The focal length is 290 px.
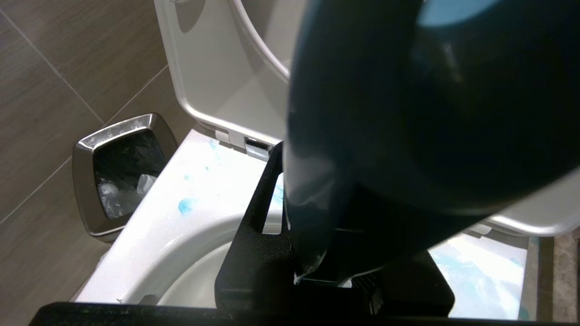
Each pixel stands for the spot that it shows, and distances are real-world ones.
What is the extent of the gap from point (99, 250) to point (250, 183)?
0.615 meters

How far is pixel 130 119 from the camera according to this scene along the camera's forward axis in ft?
1.876

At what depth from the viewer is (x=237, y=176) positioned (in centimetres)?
33.8

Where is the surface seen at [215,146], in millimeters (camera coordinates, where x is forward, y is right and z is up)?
(364, -98, 20)

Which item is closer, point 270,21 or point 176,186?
point 270,21

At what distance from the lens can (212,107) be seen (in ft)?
1.051

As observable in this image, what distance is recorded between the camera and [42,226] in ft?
1.852

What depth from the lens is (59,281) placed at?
636 mm

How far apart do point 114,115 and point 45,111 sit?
0.132m

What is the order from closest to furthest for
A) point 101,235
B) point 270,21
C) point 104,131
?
point 270,21, point 101,235, point 104,131

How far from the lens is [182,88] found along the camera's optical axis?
32.4cm

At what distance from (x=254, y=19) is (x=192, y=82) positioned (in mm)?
111

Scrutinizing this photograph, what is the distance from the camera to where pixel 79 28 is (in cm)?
50.3

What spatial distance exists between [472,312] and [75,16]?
70.7 cm

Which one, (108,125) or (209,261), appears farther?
(108,125)

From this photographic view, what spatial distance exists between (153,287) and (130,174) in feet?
1.329

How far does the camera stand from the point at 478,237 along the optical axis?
0.295 m

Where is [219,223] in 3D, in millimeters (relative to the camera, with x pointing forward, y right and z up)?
(318, -82, -67)

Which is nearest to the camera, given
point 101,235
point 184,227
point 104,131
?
point 184,227

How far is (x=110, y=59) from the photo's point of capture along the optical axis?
57.3 cm

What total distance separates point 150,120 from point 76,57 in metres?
0.163

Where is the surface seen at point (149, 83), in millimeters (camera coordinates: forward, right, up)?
(674, -339, 186)

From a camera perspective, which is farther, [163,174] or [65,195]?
[65,195]
